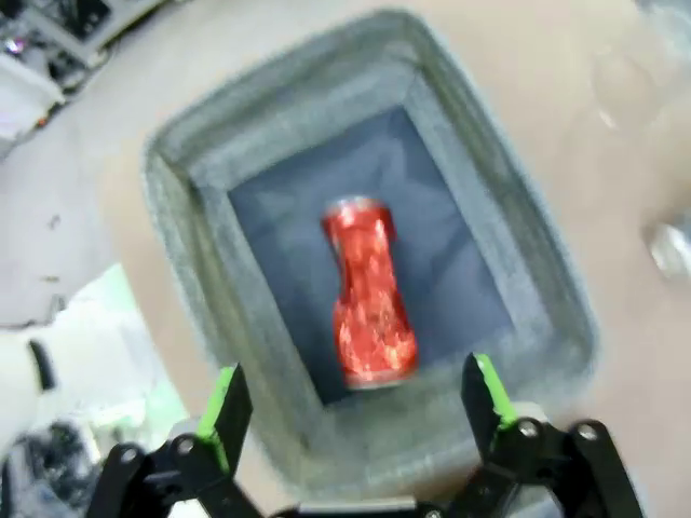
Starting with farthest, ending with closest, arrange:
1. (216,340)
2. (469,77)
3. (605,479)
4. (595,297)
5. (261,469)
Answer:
(261,469)
(595,297)
(216,340)
(469,77)
(605,479)

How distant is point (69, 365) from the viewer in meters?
0.347

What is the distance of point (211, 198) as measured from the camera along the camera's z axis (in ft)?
1.033

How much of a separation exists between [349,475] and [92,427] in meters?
0.406

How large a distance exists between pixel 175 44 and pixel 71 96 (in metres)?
0.633

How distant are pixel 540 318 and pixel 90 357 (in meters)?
0.455

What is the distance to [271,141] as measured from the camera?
1.002 ft

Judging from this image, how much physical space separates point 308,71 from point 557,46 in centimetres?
23.4

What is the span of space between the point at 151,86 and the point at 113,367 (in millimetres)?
1382

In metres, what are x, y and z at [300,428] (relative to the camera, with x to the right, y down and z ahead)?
(-0.032, 0.121, 0.290)

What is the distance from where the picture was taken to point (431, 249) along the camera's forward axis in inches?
11.39

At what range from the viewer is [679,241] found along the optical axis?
222 mm

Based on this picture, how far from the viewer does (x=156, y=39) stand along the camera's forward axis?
138.6 centimetres

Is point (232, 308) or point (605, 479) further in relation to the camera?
point (232, 308)

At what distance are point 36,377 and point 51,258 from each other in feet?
4.879

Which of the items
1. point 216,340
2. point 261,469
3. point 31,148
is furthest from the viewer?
point 31,148

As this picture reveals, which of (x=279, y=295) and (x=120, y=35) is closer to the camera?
(x=279, y=295)

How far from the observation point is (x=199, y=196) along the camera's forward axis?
313mm

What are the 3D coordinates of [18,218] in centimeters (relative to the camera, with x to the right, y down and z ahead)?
(-159.6, -26.9, 147.5)

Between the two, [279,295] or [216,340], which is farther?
[279,295]

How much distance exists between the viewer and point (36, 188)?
1463mm

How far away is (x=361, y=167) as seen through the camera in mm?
301

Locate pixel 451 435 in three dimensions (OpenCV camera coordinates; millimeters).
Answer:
(66, 98, 220)
